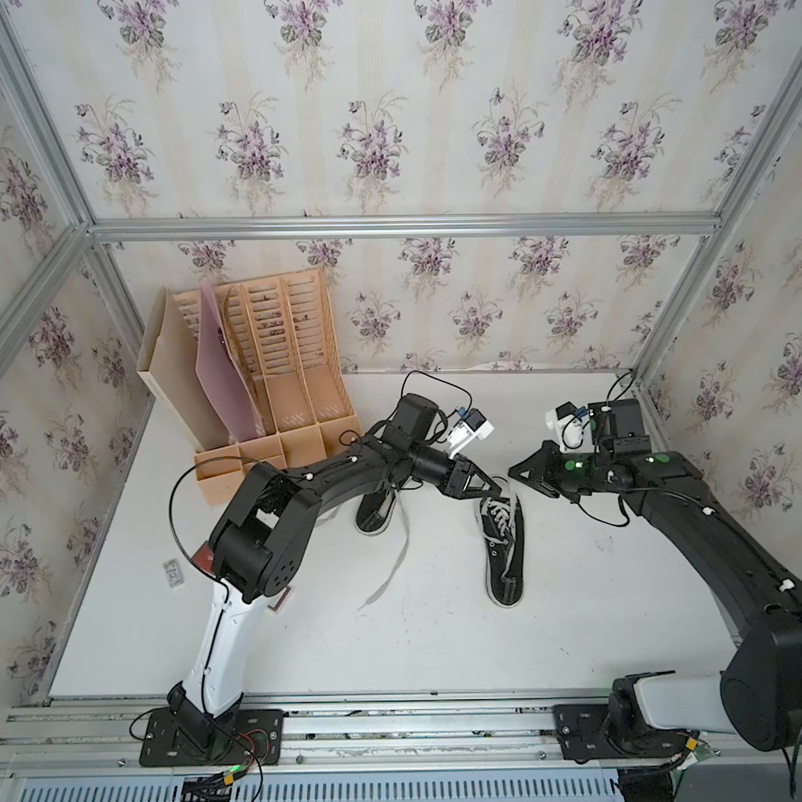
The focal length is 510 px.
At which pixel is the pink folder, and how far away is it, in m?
(241, 419), 0.971 m
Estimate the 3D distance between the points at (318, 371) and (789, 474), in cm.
94.8
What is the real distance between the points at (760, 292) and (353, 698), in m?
0.99
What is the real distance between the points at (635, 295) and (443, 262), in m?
0.43
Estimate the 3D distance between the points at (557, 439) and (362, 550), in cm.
41.1
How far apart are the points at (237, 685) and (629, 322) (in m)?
1.08
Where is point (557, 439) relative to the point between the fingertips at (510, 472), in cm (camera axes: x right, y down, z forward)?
4.8, -5.8, -8.5
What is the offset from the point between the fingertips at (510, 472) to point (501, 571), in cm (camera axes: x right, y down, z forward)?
-0.4, 17.7, 4.8
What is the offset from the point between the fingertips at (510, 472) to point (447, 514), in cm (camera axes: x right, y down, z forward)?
-8.5, 9.6, 15.0
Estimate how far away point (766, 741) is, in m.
0.43
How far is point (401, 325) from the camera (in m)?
1.18
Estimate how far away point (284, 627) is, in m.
0.86
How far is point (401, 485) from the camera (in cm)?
99.5
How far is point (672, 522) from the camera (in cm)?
55.2
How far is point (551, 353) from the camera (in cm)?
124.2
